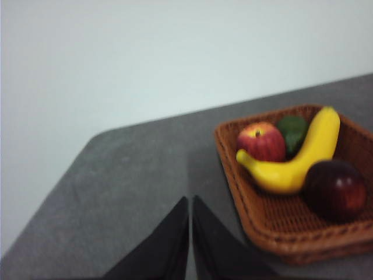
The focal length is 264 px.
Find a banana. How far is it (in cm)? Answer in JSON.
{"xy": [297, 158], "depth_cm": 34.5}
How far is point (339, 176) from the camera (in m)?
0.272
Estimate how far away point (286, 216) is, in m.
0.316
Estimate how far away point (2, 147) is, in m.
0.754
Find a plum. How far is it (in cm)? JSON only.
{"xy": [335, 189], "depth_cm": 27.0}
